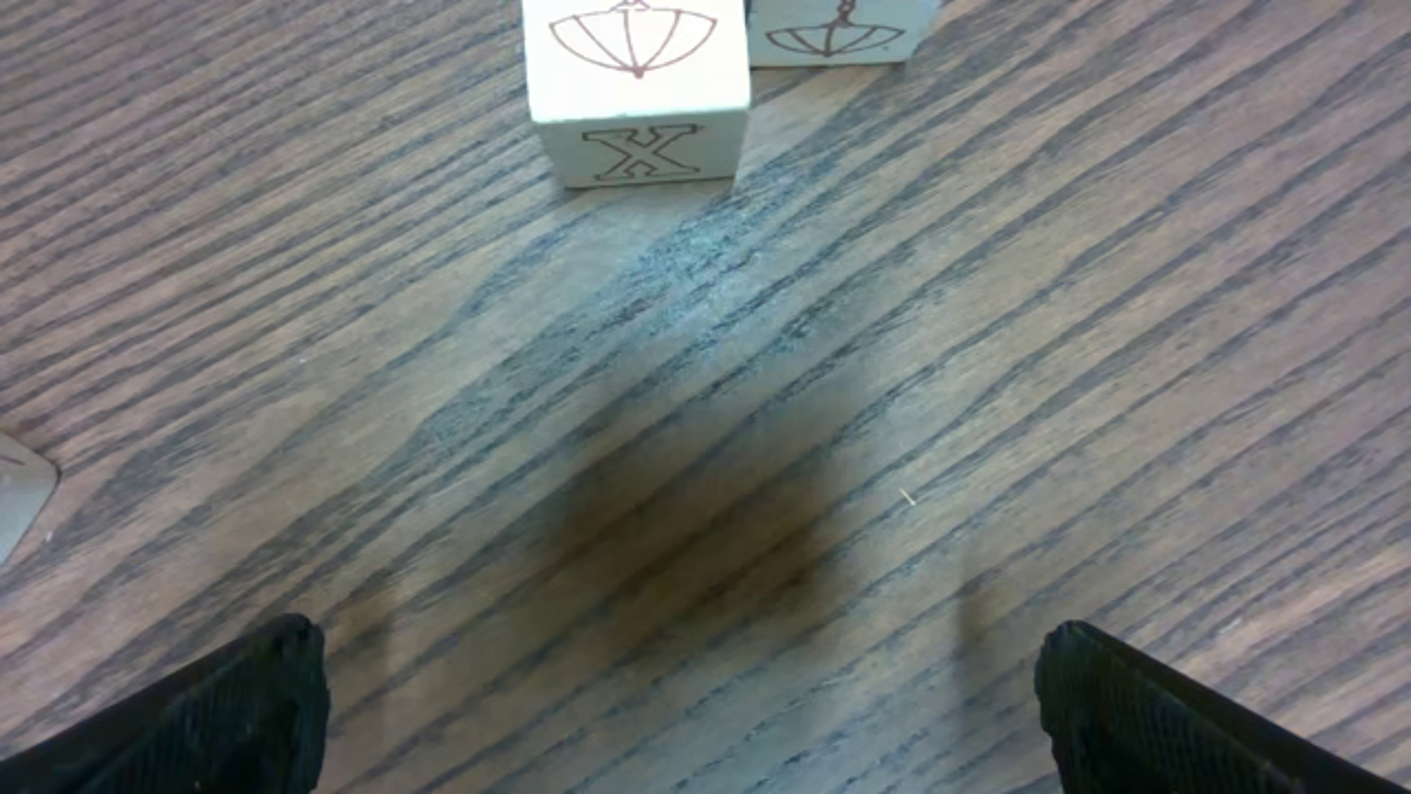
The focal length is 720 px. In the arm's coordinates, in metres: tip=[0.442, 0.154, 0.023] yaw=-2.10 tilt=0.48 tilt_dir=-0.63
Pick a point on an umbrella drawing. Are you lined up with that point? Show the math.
Umbrella drawing: pixel (633, 36)
Going straight down, the gripper lands at: (690, 607)
Error right in the image ~ -0.009 m
Error up in the image ~ 0.082 m
Image right, in the arm's axes = (cos(yaw), sin(yaw)) = (cos(-2.10), sin(-2.10)) = (-0.505, -0.863)
Image up, in the arm's axes = (-sin(yaw), cos(yaw)) = (0.863, -0.505)
Move = error right * image right + error up * image up = -0.009 * (-0.505, -0.863) + 0.082 * (0.863, -0.505) = (0.075, -0.034) m
New position = tip + move = (0.442, 0.154) + (0.075, -0.034) = (0.517, 0.120) m
Distance to move = sqrt(0.075**2 + (-0.034)**2) = 0.082 m
Lined up (within 0.02 m)? 0.082 >= 0.02, so no
